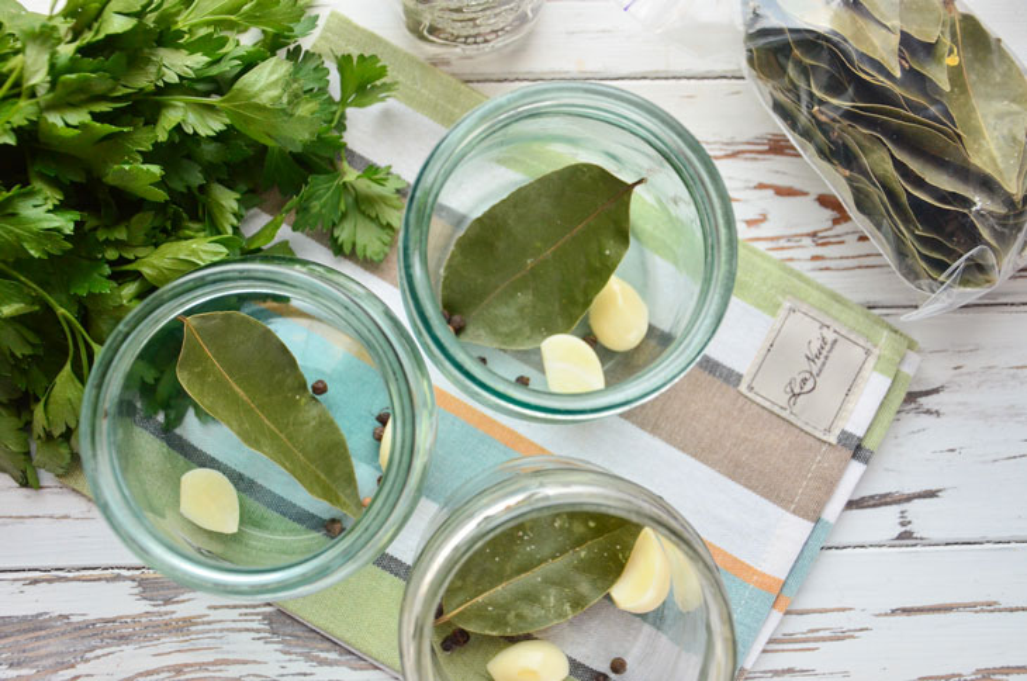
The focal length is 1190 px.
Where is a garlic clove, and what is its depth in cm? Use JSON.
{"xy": [643, 577], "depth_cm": 38.7}
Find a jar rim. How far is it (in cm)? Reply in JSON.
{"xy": [388, 366], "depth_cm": 38.3}
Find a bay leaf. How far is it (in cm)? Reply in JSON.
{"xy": [539, 573], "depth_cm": 37.9}
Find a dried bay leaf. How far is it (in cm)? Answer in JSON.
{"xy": [266, 403], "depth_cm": 38.3}
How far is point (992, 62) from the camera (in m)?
0.430
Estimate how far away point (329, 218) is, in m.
0.435
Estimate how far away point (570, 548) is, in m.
0.380
